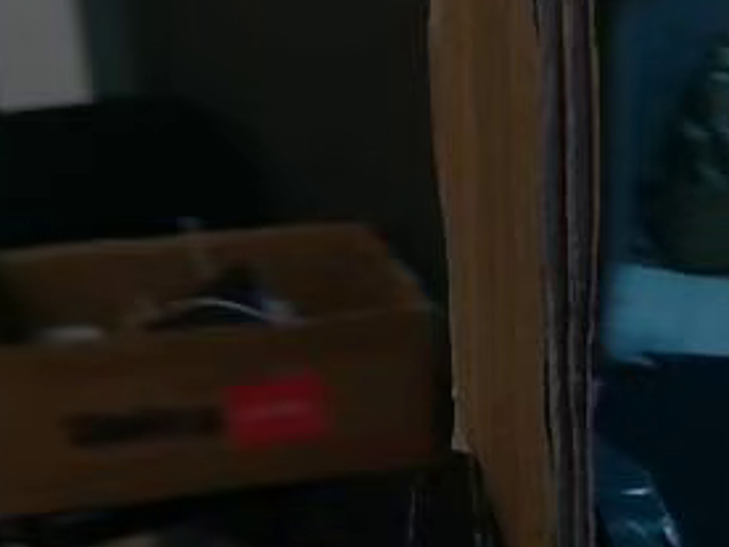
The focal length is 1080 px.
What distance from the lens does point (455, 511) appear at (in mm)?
82

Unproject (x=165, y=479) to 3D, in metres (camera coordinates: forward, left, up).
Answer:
(0.972, 0.177, -0.184)

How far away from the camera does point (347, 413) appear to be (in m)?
0.98

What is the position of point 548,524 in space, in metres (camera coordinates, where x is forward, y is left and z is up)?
(0.074, -0.013, -0.017)

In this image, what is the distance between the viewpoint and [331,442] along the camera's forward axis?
986mm

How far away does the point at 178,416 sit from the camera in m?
0.96

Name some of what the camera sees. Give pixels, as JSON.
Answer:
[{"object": "cardboard", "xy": [508, 239]}]

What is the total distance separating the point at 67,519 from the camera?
0.99 meters

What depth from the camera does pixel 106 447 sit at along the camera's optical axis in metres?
0.96

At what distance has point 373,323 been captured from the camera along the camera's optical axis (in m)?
0.96

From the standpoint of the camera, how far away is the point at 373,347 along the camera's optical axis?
3.179 ft
